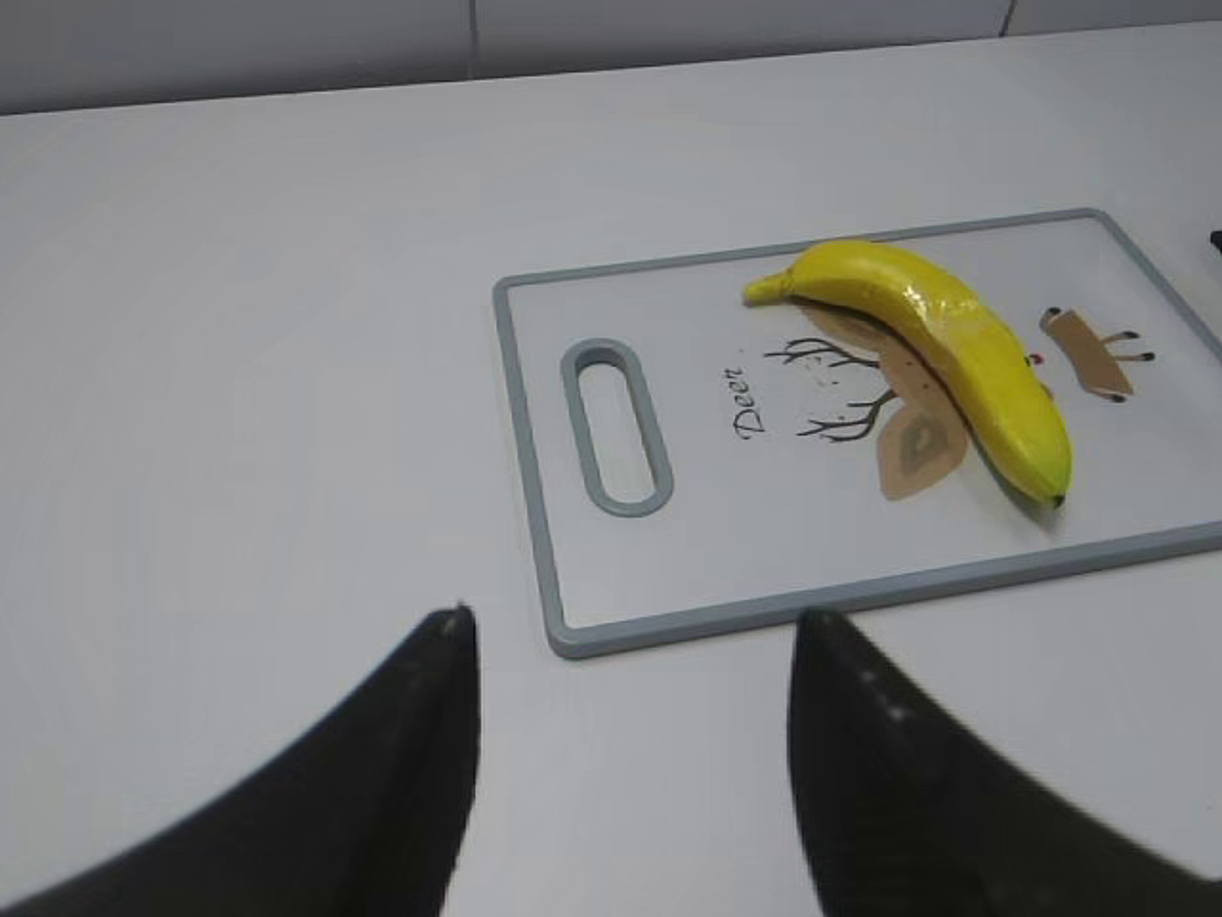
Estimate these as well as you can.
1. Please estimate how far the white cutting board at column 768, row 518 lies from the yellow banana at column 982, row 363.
4.9 in.
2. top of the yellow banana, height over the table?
1.6 in.
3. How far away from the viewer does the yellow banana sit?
17.1 in.
